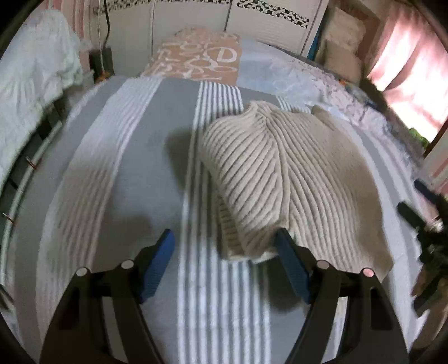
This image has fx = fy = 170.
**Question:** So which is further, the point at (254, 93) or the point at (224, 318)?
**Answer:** point at (254, 93)

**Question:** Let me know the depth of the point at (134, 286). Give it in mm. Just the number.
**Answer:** 61

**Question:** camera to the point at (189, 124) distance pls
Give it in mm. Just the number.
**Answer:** 252

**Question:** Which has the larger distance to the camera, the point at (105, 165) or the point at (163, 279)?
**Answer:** point at (105, 165)

